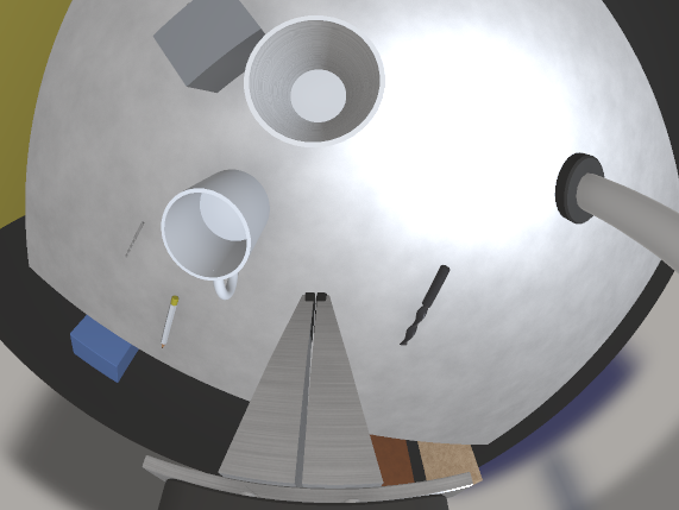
Q: From this vantage point, how far off is the block seen at (209, 39)?
A) 3 in
B) 5 in
A: B)
Q: Estimate the real-world distance between the mug seen at (215, 227) and the cup seen at (314, 81).
A) 2 in
B) 5 in
C) 3 in
D) 7 in
A: D)
Q: Which object lies further away from the lens, the mug seen at (215, 227) or the pencil seen at (169, 319)?
A) the mug
B) the pencil
A: B)
Q: So how far is the pencil seen at (169, 319) from the block seen at (209, 39)?
A) 8 in
B) 6 in
C) 4 in
D) 12 in
A: D)
Q: Which of the point at (471, 268) and the cup seen at (314, 81) is the camera farther from?
A) the point at (471, 268)
B) the cup seen at (314, 81)
A: A)
Q: Using depth, how far is the point at (337, 312) from the point at (588, 75)?
A) 17 in
B) 8 in
A: A)
